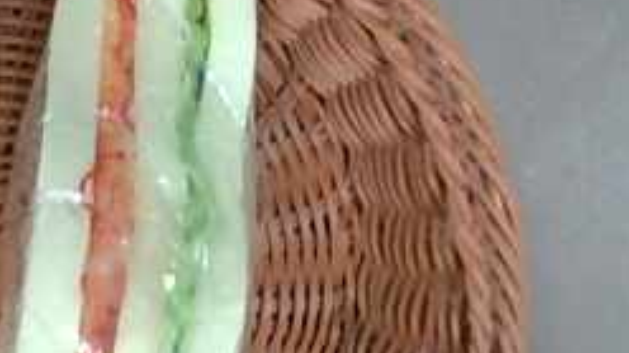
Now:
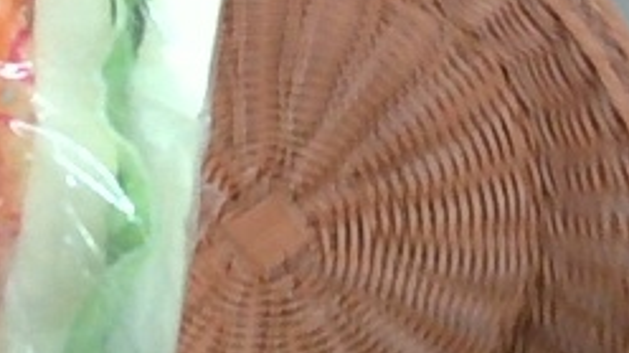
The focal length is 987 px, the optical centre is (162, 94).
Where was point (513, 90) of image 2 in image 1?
[349, 178]
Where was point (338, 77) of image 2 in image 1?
hidden
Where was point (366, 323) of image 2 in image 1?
out of view
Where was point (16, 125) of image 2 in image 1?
moved
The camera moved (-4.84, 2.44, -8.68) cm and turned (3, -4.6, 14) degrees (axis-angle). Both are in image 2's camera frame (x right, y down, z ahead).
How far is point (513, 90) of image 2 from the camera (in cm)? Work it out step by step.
In image 1: (349, 178)
Lens distortion: small
Without the rotation = (349, 178) rotated by (-3, 4.6, -14) degrees = (454, 173)
Shift in y = 173 − 90 = 83 px
Pixels from centre = 173 − 94 = 79 px
Depth = (focal length × move down − pixels from centre × move ahead) ÷ shift = (987 × 2.44 − 79 × (-8.68)) ÷ 83 = (2408.28 − (-685.72)) ÷ 83 = 3094 ÷ 83 = 37.3 cm
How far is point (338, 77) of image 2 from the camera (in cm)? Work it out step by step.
In image 1: hidden, so can't triangulate
Estimated depth ≈ 37.5 cm
